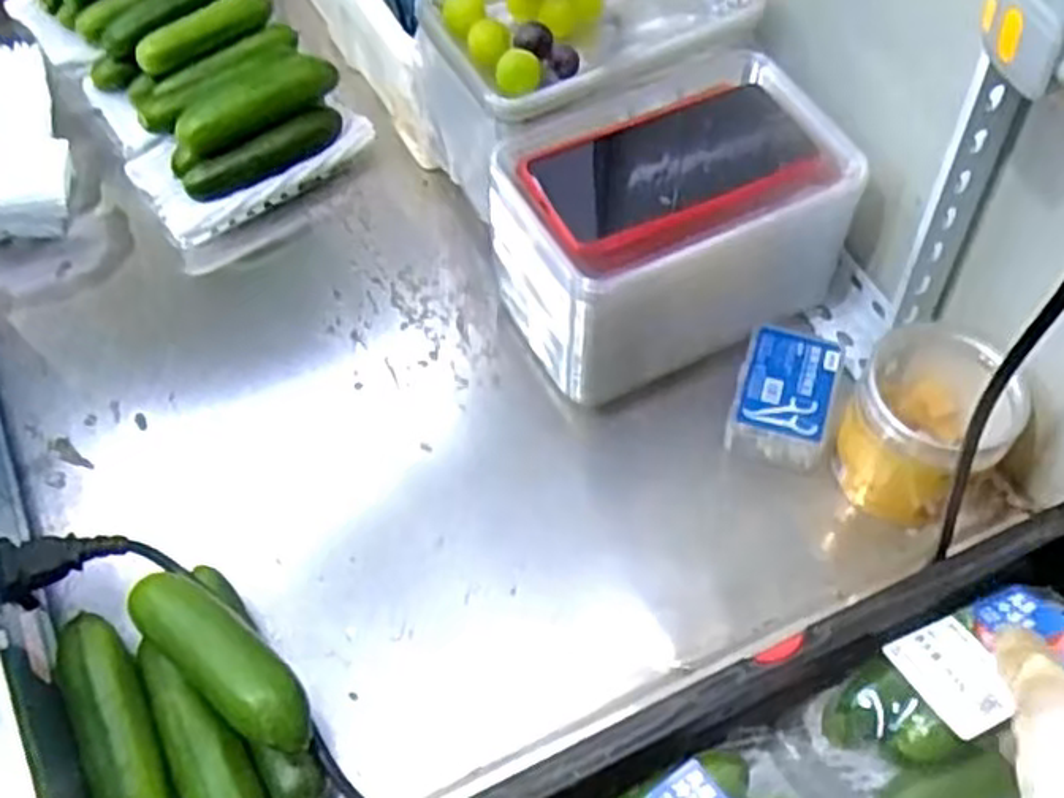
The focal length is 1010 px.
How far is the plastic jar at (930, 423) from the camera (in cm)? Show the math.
Opposite edges: (975, 336), (884, 520)
Actual span ≈ 11.7 cm
Span in pixels = √((975 - 884)² + (520 - 336)²) = 205 px
Distance from the camera = focal length × actual span / span in pixels = 1010 × 11.7 / 205 = 57.6 cm
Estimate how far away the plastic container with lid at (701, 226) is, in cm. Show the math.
Opposite edges: (506, 311), (863, 153)
Actual span ≈ 24.8 cm
Span in pixels = √((863 - 506)² + (311 - 153)²) = 390 px
Distance from the camera = focal length × actual span / span in pixels = 1010 × 24.8 / 390 = 64.2 cm
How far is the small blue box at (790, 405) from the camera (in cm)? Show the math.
Opposite edges: (805, 333), (770, 462)
Actual span ≈ 8.2 cm
Span in pixels = √((805 - 770)² + (462 - 333)²) = 134 px
Distance from the camera = focal length × actual span / span in pixels = 1010 × 8.2 / 134 = 61.8 cm
